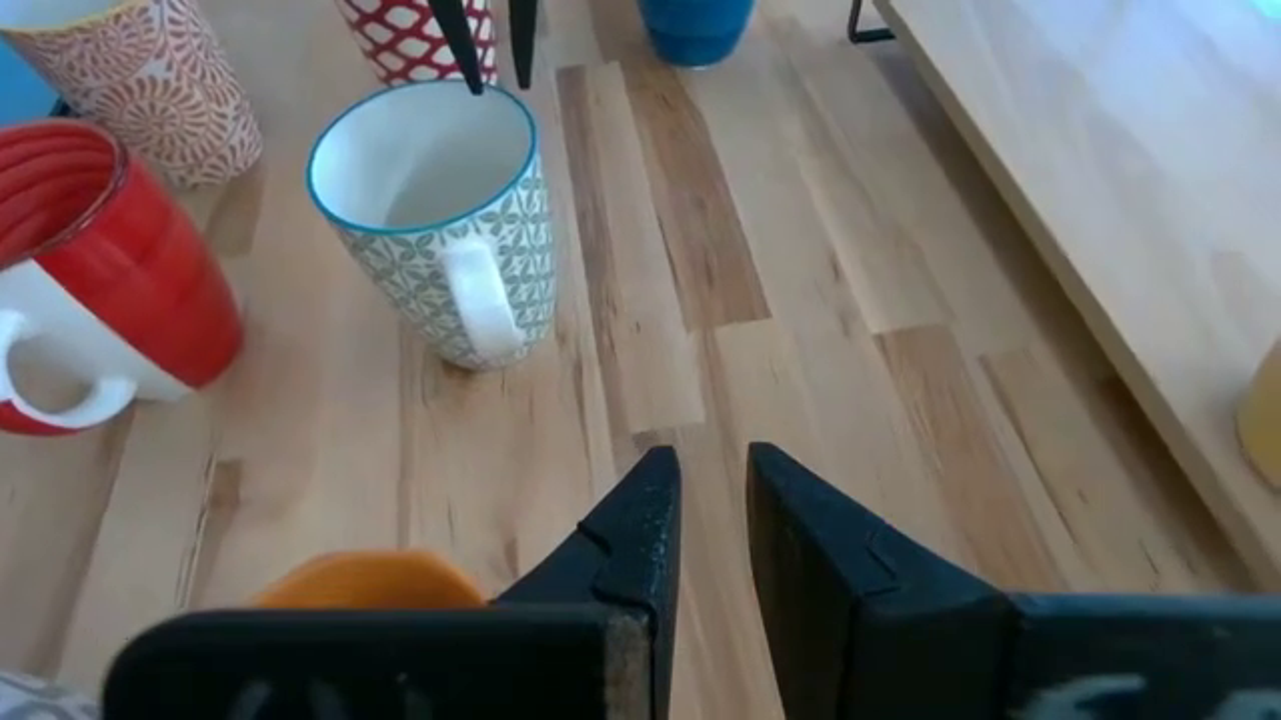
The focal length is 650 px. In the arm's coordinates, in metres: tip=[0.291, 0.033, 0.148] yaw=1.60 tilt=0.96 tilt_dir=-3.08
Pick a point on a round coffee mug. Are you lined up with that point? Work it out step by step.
Round coffee mug: pixel (117, 303)
Going straight down, the gripper lands at: (705, 655)
Error right in the image ~ -0.222 m
Error up in the image ~ 0.112 m
Image right, in the arm's axes = (cos(yaw), sin(yaw)) = (cos(1.60), sin(1.60)) = (-0.029, 1.000)
Image up, in the arm's axes = (-sin(yaw), cos(yaw)) = (-1.000, -0.029)
Move = error right * image right + error up * image up = -0.222 * (-0.029, 1.000) + 0.112 * (-1.000, -0.029) = (-0.106, -0.225) m
Target = tip + move = (0.291, 0.033) + (-0.106, -0.225) = (0.185, -0.192) m
Length of the move = sqrt((-0.106)**2 + (-0.225)**2) = 0.249 m
Lined up (within 0.02 m)? 0.249 >= 0.02, so no
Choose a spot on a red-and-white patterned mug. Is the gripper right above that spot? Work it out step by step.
Red-and-white patterned mug: pixel (127, 53)
Going straight down, the gripper lands at: (705, 655)
Error right in the image ~ -0.269 m
Error up in the image ~ 0.253 m
Image right, in the arm's axes = (cos(yaw), sin(yaw)) = (cos(1.60), sin(1.60)) = (-0.029, 1.000)
Image up, in the arm's axes = (-sin(yaw), cos(yaw)) = (-1.000, -0.029)
Move = error right * image right + error up * image up = -0.269 * (-0.029, 1.000) + 0.253 * (-1.000, -0.029) = (-0.245, -0.276) m
Target = tip + move = (0.291, 0.033) + (-0.245, -0.276) = (0.046, -0.243) m
Length of the move = sqrt((-0.245)**2 + (-0.276)**2) = 0.369 m
Lined up (within 0.02 m)? 0.369 >= 0.02, so no
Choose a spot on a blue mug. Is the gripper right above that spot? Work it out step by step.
Blue mug: pixel (705, 41)
Going straight down, the gripper lands at: (705, 655)
Error right in the image ~ 0.015 m
Error up in the image ~ 0.358 m
Image right, in the arm's axes = (cos(yaw), sin(yaw)) = (cos(1.60), sin(1.60)) = (-0.029, 1.000)
Image up, in the arm's axes = (-sin(yaw), cos(yaw)) = (-1.000, -0.029)
Move = error right * image right + error up * image up = 0.015 * (-0.029, 1.000) + 0.358 * (-1.000, -0.029) = (-0.358, 0.005) m
Target = tip + move = (0.291, 0.033) + (-0.358, 0.005) = (-0.067, 0.038) m
Length of the move = sqrt((-0.358)**2 + 0.005**2) = 0.358 m
Lined up (within 0.02 m)? 0.358 >= 0.02, so no
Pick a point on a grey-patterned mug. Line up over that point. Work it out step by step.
Grey-patterned mug: pixel (425, 169)
Going straight down, the gripper lands at: (705, 655)
Error right in the image ~ -0.114 m
Error up in the image ~ 0.180 m
Image right, in the arm's axes = (cos(yaw), sin(yaw)) = (cos(1.60), sin(1.60)) = (-0.029, 1.000)
Image up, in the arm's axes = (-sin(yaw), cos(yaw)) = (-1.000, -0.029)
Move = error right * image right + error up * image up = -0.114 * (-0.029, 1.000) + 0.180 * (-1.000, -0.029) = (-0.177, -0.119) m
Target = tip + move = (0.291, 0.033) + (-0.177, -0.119) = (0.114, -0.086) m
Length of the move = sqrt((-0.177)**2 + (-0.119)**2) = 0.213 m
Lined up to begin with (within 0.02 m)? 0.213 >= 0.02, so no
